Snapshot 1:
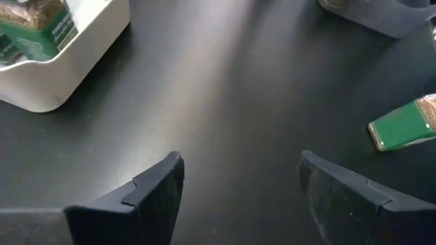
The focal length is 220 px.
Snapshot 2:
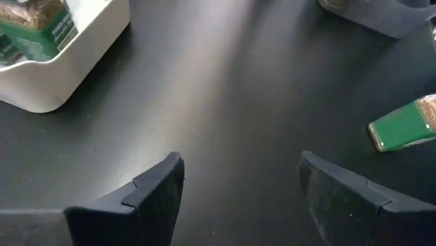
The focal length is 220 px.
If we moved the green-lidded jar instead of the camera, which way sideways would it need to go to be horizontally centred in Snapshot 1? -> left
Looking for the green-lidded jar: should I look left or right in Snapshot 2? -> right
